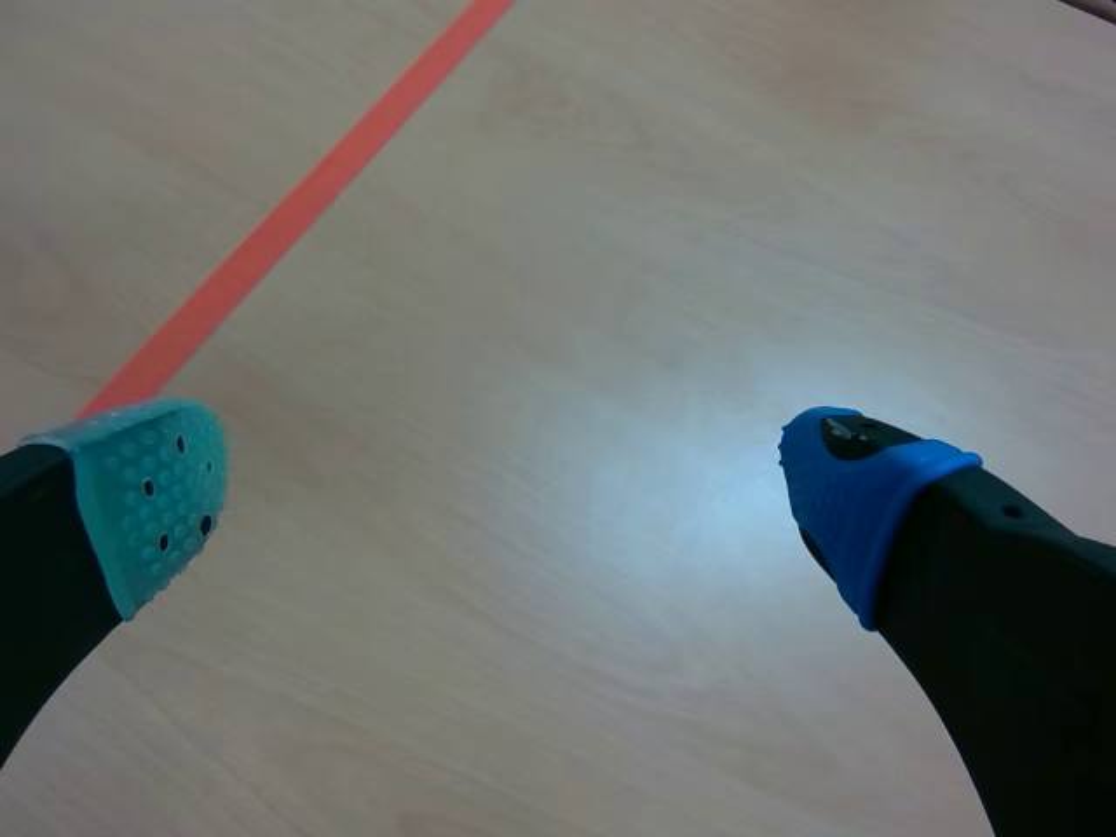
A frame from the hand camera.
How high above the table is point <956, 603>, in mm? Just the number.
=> 208
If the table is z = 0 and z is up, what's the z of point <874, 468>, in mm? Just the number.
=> 204
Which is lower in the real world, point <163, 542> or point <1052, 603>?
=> point <163, 542>
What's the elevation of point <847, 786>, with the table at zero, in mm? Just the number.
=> 0
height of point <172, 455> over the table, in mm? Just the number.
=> 188
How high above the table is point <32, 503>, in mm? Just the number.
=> 204
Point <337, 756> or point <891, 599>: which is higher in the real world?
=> point <891, 599>
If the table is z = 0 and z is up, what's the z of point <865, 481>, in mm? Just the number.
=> 202
